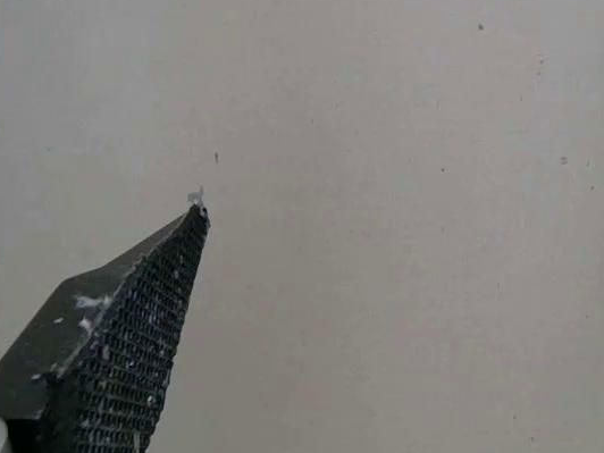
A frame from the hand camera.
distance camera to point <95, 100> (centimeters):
58.3
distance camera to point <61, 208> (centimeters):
62.4
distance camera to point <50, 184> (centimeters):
62.0
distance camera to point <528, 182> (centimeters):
48.2
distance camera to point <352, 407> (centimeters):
58.6
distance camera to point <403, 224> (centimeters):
52.5
